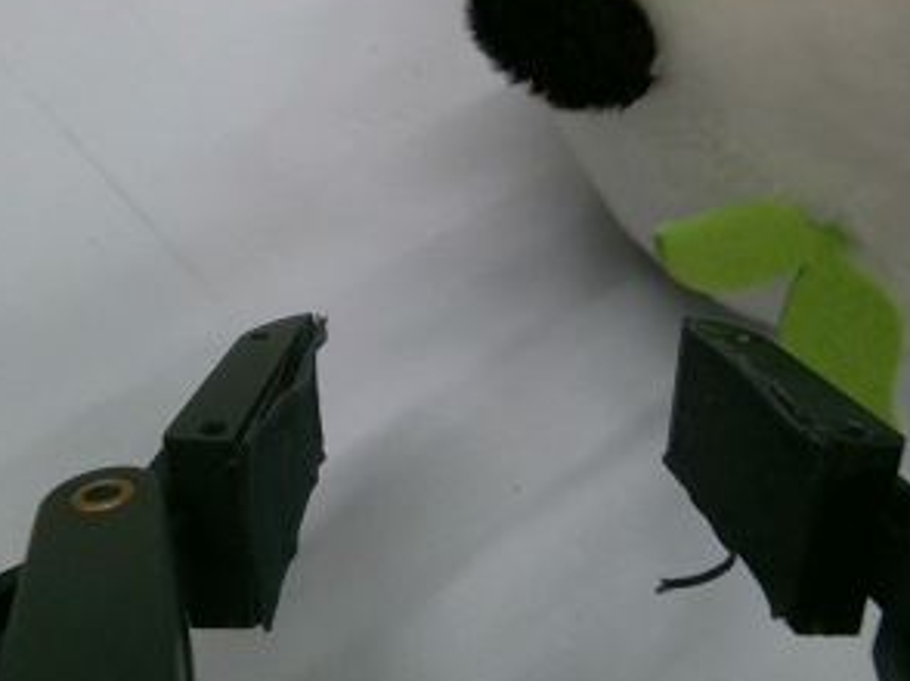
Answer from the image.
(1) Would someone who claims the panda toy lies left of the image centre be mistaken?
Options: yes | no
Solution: yes
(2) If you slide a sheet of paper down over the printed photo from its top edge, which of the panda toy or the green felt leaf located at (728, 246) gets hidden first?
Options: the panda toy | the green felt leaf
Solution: the panda toy
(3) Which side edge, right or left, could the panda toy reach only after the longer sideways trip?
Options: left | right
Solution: left
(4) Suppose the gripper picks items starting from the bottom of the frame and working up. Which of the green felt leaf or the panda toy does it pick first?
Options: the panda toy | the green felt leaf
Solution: the green felt leaf
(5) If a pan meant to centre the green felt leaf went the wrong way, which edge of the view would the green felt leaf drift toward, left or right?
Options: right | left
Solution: right
